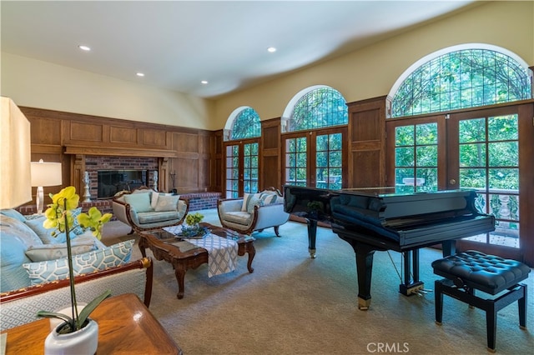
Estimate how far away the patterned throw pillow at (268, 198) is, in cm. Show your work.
Edge pixels: (260, 199), (277, 199)
Actual size: about 29.5 cm
Size in the image = 277 - 260 = 17 px
Focal length: about 260 px
Distance from the camera = focal length * actual size / size in the image = 260 * 29.5 / 17 = 451.2 cm
